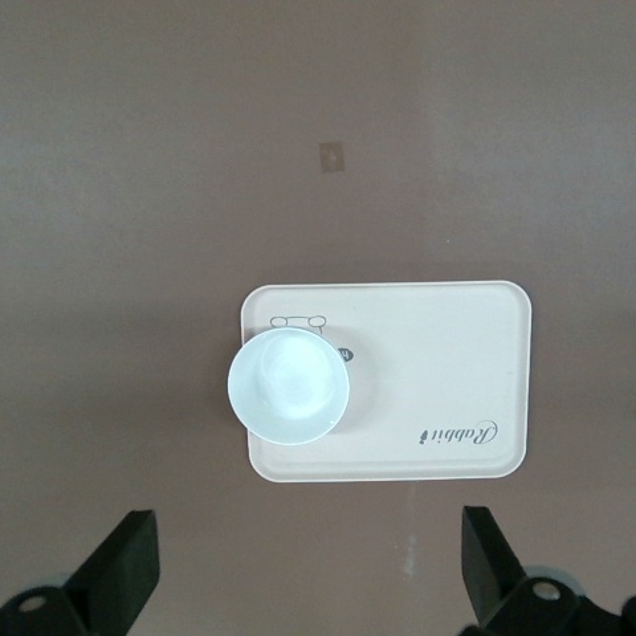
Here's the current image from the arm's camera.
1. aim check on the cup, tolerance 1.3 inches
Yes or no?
no
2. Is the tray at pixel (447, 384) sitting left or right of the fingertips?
right
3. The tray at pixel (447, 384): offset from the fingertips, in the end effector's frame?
right 4.8 inches, down 1.5 inches, forward 15.5 inches
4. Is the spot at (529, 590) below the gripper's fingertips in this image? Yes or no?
yes
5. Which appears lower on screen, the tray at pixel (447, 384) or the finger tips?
the finger tips
